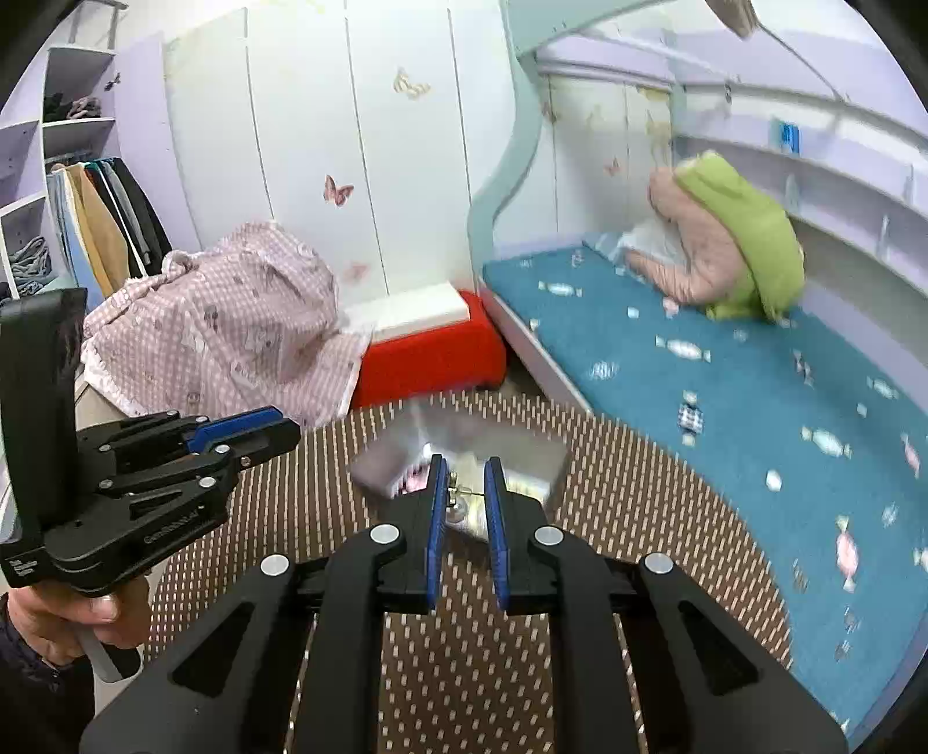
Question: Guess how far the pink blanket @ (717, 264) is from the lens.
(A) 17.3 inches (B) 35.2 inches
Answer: B

